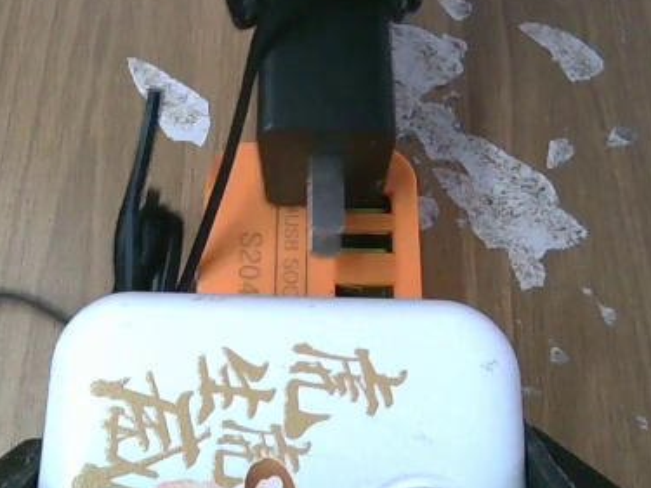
closer to viewer the spot at (374, 19) vs the spot at (39, 247) ... spot at (374, 19)
foreground pick, the spot at (2, 426) vs the spot at (545, 153) ... spot at (2, 426)
measured depth of the spot at (91, 96) (cm) ... 19.6
distance the spot at (39, 247) to the spot at (500, 26) (cm) ... 15.2
camera-to-spot at (500, 26) distance (cm) ... 21.3
3D dist the spot at (525, 153) to the spot at (91, 96) (cm) ... 12.7
